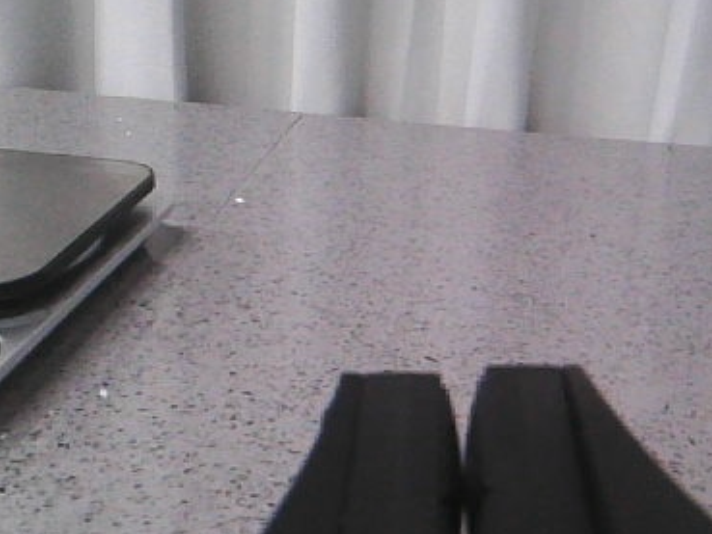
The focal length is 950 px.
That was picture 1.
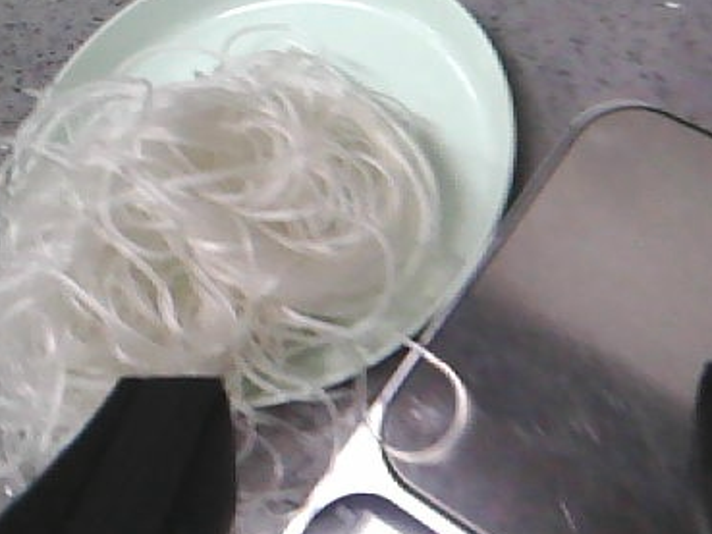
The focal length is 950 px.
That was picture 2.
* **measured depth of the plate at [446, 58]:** 35.3 cm
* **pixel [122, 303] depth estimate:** 28.1 cm
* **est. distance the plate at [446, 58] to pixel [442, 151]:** 3.8 cm
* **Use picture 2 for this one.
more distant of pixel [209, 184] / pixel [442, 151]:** pixel [442, 151]
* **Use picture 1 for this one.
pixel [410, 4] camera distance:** 71.0 cm
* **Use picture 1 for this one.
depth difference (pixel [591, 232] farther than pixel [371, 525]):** 43.3 cm
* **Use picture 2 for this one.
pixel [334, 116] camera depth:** 30.1 cm
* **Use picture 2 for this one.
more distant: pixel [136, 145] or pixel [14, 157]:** pixel [14, 157]
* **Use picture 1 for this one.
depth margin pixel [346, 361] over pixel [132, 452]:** 5.7 cm
